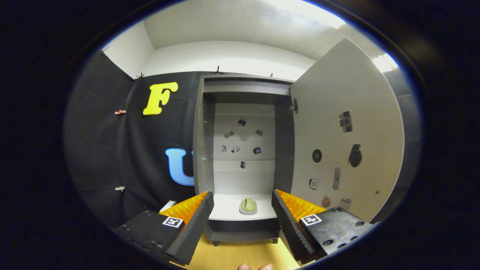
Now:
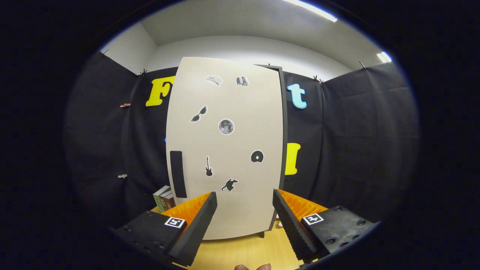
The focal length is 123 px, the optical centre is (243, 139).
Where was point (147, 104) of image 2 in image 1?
[144, 112]
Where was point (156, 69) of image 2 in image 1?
[153, 74]
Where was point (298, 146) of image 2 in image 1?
hidden
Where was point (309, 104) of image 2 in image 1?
hidden
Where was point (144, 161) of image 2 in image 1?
[143, 174]
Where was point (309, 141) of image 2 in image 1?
hidden
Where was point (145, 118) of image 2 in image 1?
[142, 127]
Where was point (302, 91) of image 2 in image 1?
hidden
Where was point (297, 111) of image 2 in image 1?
hidden
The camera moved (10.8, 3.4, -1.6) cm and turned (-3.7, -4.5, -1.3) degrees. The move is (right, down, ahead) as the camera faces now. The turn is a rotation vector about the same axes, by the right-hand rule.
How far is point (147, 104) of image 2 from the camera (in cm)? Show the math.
Match in image 1: (144, 112)
Lens distortion: too large to triangulate
Estimated depth ≈ 79.4 cm
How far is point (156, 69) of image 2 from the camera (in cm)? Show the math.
Match in image 1: (153, 74)
Lens distortion: too large to triangulate
Estimated depth ≈ 81.8 cm
